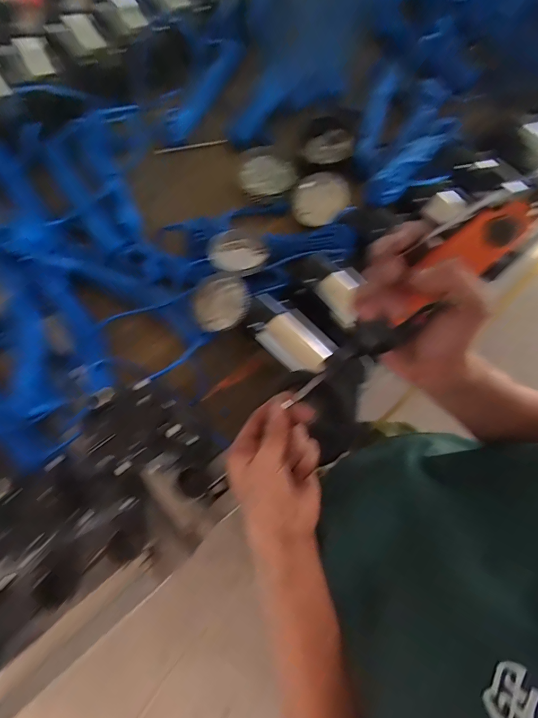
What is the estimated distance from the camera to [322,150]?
866mm

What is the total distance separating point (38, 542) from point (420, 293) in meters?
0.45

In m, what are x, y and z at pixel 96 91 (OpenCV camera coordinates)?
(-0.433, -0.669, 0.908)

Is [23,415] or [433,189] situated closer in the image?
[23,415]

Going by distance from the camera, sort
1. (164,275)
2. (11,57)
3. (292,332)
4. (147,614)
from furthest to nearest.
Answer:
(147,614) > (11,57) > (164,275) > (292,332)

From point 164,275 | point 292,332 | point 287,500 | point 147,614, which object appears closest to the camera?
point 287,500

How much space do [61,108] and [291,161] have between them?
0.53 meters

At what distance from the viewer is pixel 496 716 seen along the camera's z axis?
194 millimetres

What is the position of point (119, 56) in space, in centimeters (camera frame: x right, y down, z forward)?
(-37.4, -75.6, 90.8)

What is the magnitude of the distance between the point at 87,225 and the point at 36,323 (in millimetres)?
224

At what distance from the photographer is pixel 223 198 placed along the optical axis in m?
1.01

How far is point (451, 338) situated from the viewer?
0.27 meters

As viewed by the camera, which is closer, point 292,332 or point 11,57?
point 292,332

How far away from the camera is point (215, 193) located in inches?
39.75

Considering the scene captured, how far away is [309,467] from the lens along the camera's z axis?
33.1 cm

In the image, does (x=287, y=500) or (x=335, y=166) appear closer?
(x=287, y=500)

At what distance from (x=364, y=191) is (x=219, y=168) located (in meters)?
0.41

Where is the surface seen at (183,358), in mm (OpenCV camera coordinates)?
(-160, -1, 680)

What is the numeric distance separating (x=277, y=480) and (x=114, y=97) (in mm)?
1062

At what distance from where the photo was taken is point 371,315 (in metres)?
0.27

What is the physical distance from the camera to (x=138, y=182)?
3.431 feet

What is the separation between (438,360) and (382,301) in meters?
0.07

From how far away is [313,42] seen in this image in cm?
92.1
